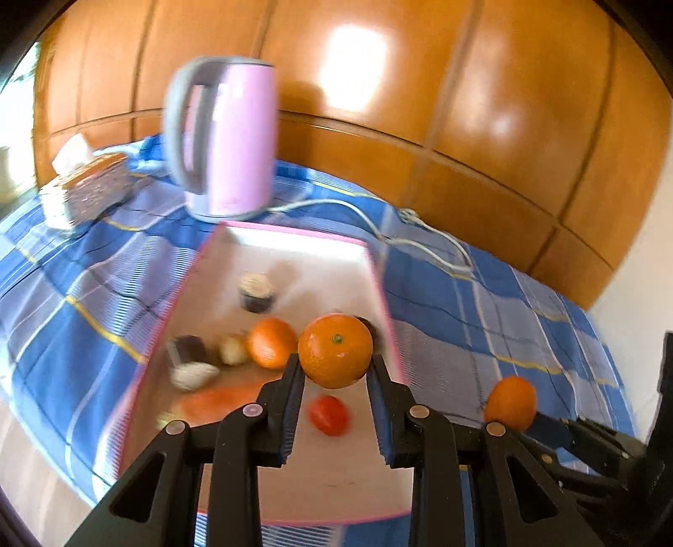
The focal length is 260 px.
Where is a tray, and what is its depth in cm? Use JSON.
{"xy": [332, 479], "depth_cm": 14.1}
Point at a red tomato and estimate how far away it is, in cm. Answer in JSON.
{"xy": [330, 416], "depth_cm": 15.8}
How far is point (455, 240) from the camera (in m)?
0.491
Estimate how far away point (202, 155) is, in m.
0.268
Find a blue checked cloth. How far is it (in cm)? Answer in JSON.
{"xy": [478, 338], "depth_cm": 29.9}
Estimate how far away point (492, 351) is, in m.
0.289
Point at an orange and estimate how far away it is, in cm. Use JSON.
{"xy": [335, 346], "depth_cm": 9.9}
